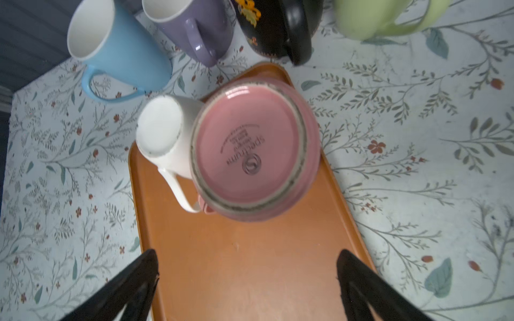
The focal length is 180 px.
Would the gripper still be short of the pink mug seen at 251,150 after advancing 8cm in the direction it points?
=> No.
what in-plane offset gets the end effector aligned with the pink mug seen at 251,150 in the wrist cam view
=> Right: 0.3cm, then up: 4.2cm.
